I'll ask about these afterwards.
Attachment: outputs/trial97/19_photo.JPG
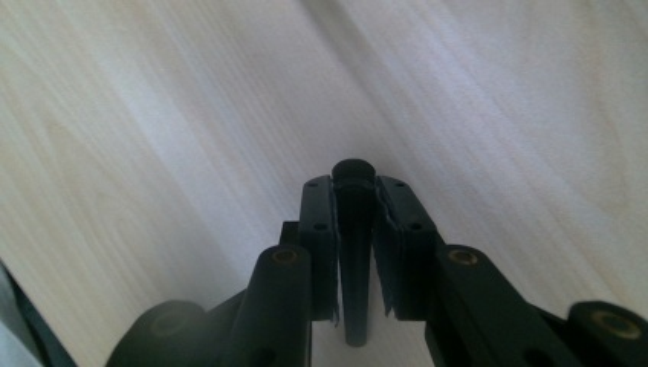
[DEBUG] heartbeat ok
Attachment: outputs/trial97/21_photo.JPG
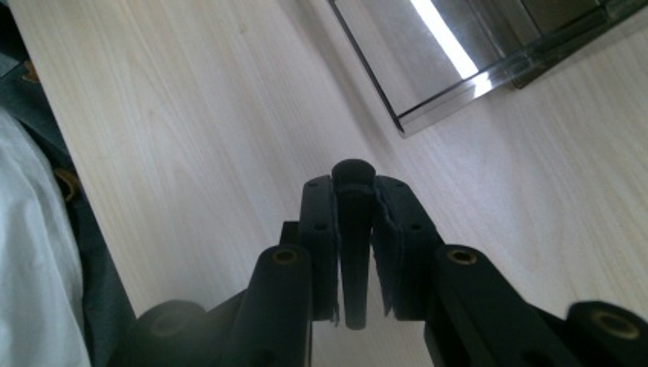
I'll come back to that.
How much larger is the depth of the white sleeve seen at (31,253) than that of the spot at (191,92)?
Estimated 0.058 m.
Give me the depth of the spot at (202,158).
Looks like 0.214 m.
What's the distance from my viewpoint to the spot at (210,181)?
Roughly 0.213 m.
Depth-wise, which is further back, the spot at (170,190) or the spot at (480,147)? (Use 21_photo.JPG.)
The spot at (170,190) is further.
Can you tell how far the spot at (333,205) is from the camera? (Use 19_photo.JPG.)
Estimated at 0.084 m.
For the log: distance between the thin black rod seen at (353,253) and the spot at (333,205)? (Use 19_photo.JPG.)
Roughly 0.018 m in a straight line.
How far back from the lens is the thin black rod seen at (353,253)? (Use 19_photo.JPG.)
About 0.094 m.
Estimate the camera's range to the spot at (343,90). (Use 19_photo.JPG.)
The depth is 0.116 m.
